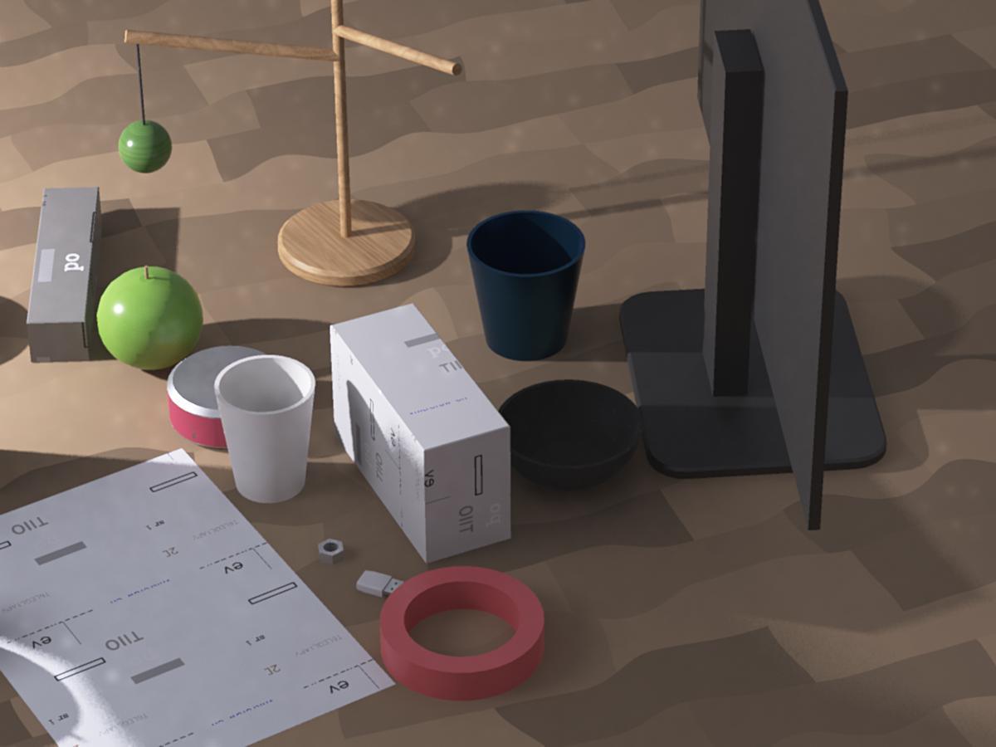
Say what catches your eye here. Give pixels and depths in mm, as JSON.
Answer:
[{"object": "monitor", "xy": [761, 270], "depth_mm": 2310}]

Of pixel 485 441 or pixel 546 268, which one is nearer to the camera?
pixel 485 441

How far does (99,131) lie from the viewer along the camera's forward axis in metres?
2.714

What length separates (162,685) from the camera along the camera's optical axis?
2.170 metres

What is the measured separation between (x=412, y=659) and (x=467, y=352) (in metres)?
0.372

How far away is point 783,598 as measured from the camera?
2236mm

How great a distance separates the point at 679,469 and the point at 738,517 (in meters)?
0.058

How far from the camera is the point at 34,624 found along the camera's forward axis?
2.219 metres

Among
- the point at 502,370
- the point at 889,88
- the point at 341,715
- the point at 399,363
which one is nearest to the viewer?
the point at 341,715

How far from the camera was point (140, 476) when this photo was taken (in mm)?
2347

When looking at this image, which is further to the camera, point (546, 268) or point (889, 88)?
point (889, 88)

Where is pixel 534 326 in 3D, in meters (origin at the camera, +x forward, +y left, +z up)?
(2.430, -0.027, 0.034)

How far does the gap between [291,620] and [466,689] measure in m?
0.141

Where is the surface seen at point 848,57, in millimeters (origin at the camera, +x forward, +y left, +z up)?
(2800, -293, 264)

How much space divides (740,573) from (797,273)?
22.6cm

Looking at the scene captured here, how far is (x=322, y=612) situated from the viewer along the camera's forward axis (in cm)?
222.7

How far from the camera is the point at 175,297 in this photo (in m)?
2.413

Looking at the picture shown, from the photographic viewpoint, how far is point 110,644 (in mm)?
2202
